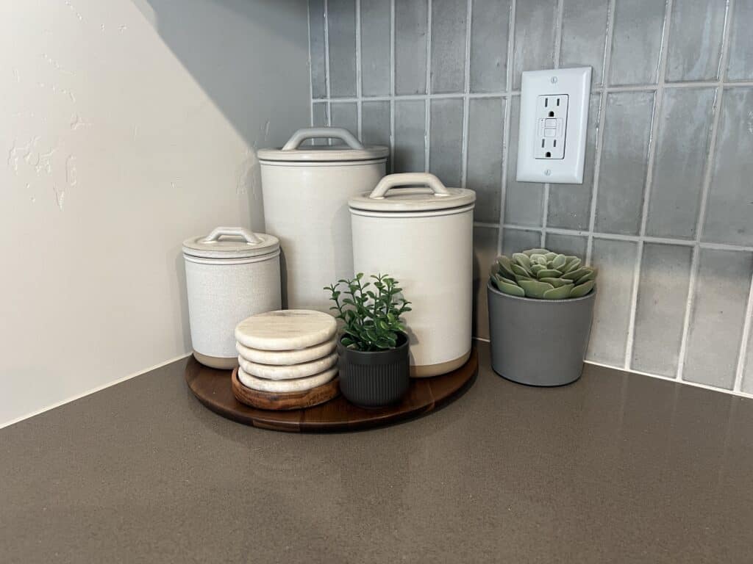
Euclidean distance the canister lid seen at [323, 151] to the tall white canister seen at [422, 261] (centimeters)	16.3
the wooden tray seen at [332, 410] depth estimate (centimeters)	82.3
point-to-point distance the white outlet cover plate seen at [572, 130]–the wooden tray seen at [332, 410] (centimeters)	37.1
